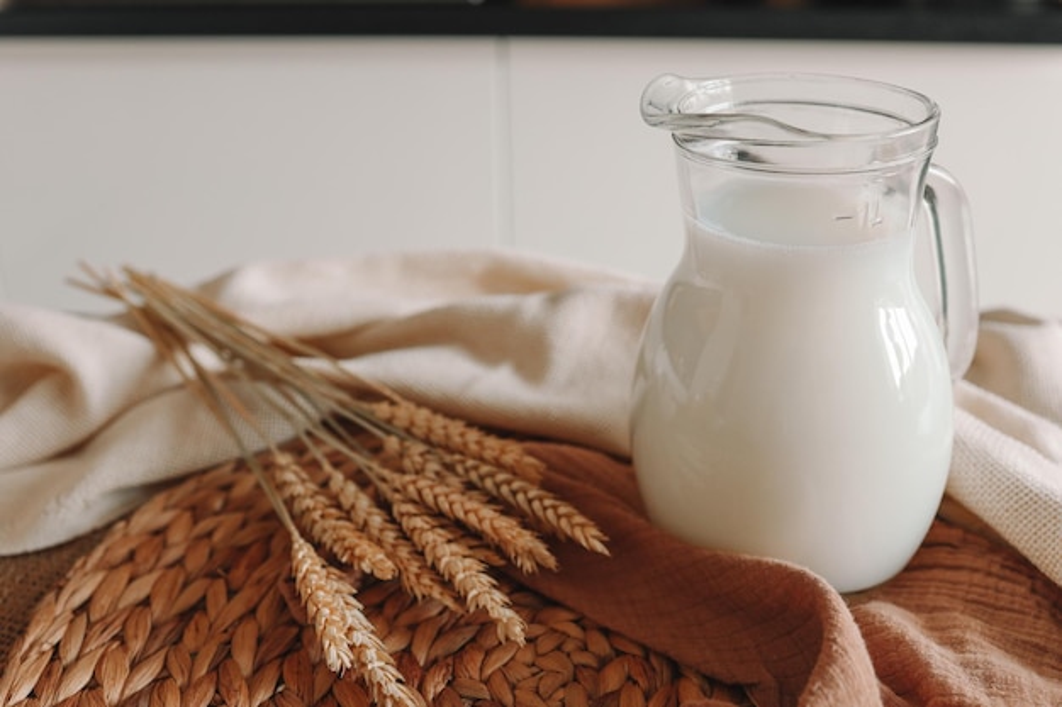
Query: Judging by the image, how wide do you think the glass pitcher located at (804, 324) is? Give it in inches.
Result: 5.0 inches
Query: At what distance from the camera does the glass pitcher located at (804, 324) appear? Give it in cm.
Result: 68.3 centimetres
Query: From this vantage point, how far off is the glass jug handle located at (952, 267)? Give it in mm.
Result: 760 millimetres
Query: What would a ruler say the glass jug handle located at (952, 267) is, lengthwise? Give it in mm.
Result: 88 millimetres
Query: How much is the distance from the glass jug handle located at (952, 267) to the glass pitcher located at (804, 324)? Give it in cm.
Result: 11.1 centimetres
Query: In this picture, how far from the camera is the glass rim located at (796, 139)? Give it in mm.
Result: 653 millimetres
